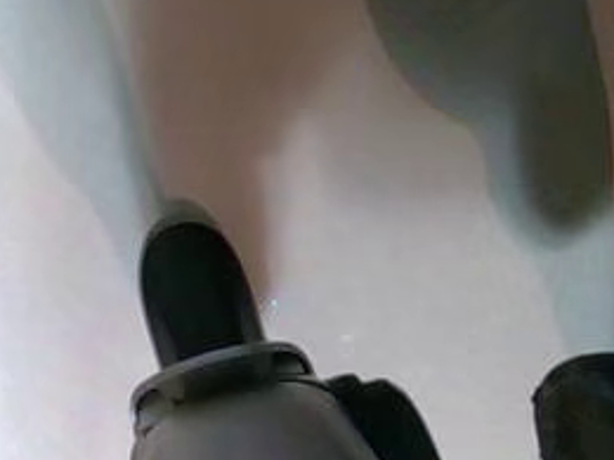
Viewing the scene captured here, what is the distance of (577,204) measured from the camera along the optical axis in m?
0.631

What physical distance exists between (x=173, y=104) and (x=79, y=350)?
16.6 cm

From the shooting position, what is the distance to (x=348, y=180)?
2.005ft

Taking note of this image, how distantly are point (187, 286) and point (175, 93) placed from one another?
0.119 meters

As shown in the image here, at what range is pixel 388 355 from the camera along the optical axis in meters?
0.631

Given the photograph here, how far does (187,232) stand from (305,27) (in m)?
0.144

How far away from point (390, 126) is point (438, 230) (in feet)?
0.236

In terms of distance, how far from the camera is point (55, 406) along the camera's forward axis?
60.0 cm

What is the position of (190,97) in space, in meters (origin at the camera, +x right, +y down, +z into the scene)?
(-0.073, -0.081, 0.594)

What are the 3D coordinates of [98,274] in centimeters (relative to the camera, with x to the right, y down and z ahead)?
(-13.2, 2.8, 59.8)

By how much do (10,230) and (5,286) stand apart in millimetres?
36

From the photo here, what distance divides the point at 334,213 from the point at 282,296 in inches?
2.43

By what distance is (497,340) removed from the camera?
63.4 cm

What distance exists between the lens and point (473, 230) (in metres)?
0.625

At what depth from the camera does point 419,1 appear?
607mm

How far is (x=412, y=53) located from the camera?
609 mm

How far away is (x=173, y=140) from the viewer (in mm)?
596

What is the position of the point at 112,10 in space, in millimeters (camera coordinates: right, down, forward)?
(-119, -133, 583)
